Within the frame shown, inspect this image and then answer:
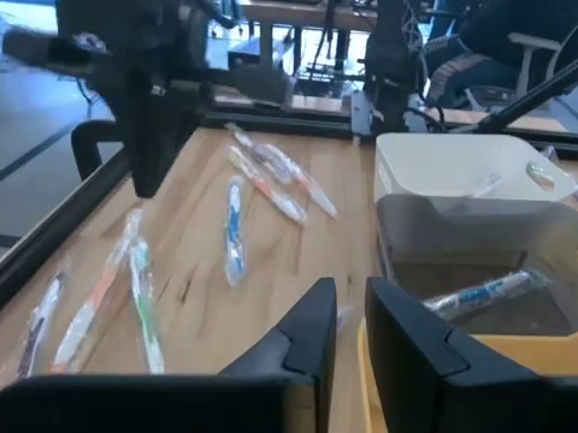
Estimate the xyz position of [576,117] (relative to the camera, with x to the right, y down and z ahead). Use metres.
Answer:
(2.442, -0.847, 3.109)

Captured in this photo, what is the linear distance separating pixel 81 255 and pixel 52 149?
2.38 metres

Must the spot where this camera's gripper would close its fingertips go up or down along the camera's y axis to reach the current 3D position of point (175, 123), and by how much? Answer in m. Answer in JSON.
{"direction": "up", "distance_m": 0.082}

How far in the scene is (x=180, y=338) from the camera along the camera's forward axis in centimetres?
32.8

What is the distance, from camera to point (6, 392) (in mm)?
36

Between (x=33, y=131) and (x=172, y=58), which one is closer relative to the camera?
(x=172, y=58)

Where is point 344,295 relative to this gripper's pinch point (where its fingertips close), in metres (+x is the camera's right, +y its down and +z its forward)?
(0.035, 0.055, 0.260)

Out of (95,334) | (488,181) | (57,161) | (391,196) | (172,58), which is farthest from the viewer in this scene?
(57,161)

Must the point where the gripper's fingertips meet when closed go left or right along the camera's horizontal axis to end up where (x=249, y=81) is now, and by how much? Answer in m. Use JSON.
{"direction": "left", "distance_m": 0.042}

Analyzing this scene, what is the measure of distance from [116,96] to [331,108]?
54.8 cm

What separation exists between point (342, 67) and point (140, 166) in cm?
294.4

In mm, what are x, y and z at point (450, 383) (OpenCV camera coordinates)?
(23, 24, 53)

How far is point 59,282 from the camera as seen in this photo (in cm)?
37.5

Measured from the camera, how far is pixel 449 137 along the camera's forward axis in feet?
1.60

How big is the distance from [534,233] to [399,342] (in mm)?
396

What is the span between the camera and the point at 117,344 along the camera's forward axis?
1.062 ft

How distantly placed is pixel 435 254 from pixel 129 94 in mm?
326

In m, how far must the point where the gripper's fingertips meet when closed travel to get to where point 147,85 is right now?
0.21

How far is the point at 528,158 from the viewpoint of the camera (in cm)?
45.7

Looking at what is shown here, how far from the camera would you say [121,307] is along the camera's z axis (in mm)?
355

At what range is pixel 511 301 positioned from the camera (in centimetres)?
36.0

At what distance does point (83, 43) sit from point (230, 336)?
23.3 centimetres

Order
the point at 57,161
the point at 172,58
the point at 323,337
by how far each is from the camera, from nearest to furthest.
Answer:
1. the point at 323,337
2. the point at 172,58
3. the point at 57,161

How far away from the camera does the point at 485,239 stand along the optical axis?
1.311ft

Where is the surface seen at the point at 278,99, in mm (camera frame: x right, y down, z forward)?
(-6, -73, 245)

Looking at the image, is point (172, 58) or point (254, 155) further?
point (254, 155)
